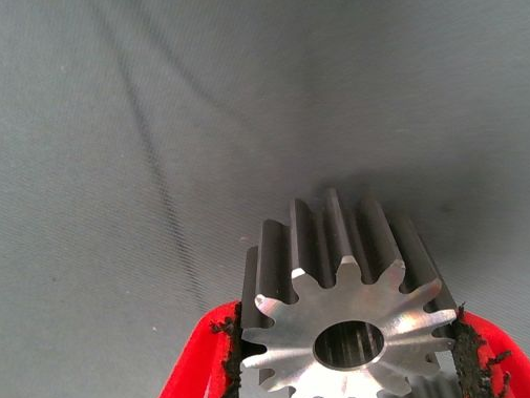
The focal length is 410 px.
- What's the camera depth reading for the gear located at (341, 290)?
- 8.0cm
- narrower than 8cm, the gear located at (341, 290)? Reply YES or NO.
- YES
